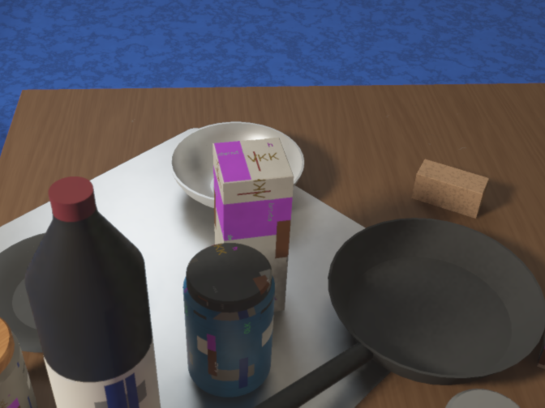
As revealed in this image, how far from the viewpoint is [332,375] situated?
0.701 metres

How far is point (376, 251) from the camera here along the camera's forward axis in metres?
0.886

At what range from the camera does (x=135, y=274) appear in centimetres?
53.6

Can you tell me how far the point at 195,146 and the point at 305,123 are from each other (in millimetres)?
198

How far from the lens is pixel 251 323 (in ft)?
2.199

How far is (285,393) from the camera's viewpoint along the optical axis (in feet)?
2.191

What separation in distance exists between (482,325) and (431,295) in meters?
0.067

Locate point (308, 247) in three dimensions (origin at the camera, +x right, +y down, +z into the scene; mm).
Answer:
(45, 55, 914)

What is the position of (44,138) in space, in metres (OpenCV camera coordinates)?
(-0.335, -0.097, 1.075)

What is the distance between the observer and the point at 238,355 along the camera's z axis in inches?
27.28

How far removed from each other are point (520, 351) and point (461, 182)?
27.2 cm

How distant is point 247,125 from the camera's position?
3.402 feet

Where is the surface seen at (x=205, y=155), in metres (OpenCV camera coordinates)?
(-0.094, -0.068, 1.026)

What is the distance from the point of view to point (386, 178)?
1.030 m

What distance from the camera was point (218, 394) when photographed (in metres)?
0.732

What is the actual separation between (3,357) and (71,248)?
18.3 cm

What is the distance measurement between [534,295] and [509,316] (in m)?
0.040
